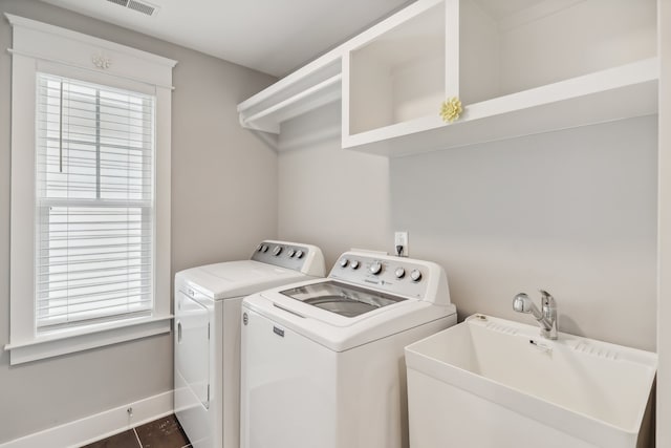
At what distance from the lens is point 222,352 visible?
5.21ft

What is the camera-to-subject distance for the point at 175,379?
218 centimetres

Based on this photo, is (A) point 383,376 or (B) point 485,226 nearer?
(A) point 383,376

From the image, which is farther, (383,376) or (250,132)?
(250,132)

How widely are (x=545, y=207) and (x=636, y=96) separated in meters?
0.48

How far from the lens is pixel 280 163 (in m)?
2.77

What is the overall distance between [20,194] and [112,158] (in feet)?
1.57

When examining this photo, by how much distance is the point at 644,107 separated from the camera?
1.02m

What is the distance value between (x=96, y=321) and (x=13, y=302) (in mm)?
403

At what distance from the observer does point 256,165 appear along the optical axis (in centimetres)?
265

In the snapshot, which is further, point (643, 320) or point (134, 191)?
point (134, 191)

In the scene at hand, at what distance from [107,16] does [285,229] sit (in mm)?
1746

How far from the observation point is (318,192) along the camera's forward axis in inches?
93.7

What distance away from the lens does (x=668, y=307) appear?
71cm

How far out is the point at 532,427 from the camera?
875 millimetres

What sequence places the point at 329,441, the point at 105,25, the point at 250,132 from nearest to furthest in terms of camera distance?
1. the point at 329,441
2. the point at 105,25
3. the point at 250,132

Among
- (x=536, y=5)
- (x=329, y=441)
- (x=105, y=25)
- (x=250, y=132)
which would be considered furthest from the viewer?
(x=250, y=132)

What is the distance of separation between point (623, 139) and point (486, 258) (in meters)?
0.65

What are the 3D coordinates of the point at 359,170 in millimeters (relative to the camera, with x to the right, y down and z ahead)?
(149, -338, 2078)

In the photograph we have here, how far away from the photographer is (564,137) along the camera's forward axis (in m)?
1.26

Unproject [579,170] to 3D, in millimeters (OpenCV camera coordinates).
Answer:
(910, -200, 1227)

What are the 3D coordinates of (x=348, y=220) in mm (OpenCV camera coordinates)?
(86, -21, 2160)

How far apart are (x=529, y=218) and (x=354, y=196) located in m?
1.03
